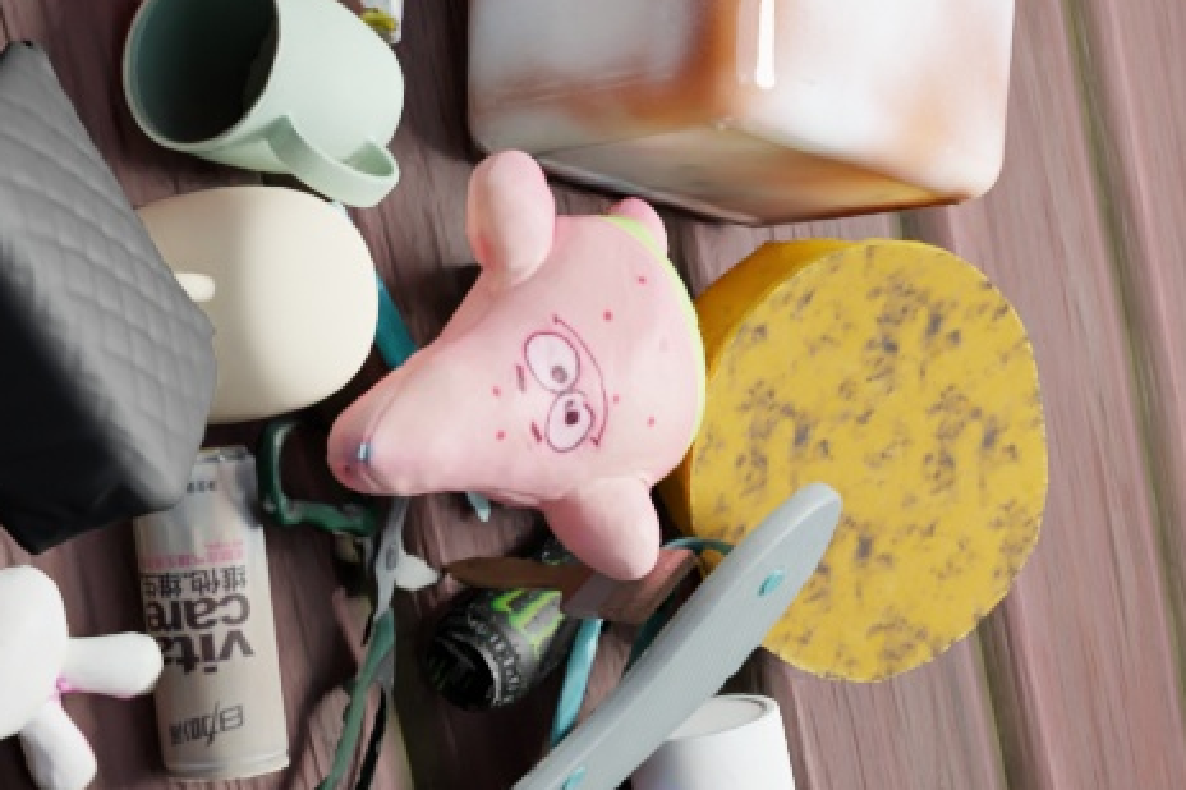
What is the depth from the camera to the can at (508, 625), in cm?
112.8
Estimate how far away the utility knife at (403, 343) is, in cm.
108.9
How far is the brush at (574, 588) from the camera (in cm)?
106.4
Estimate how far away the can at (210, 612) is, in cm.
97.8
